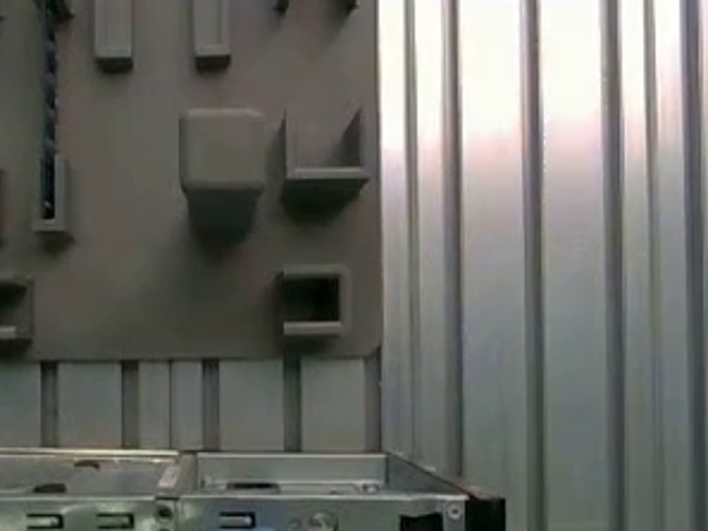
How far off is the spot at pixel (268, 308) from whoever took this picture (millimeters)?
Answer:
455 millimeters
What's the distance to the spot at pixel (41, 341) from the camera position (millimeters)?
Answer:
437 millimeters
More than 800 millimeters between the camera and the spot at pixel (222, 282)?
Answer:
no
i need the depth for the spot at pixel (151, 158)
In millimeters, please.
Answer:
453 millimeters
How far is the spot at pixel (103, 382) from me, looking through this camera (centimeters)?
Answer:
44.5 centimeters
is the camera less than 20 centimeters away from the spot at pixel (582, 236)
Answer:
no
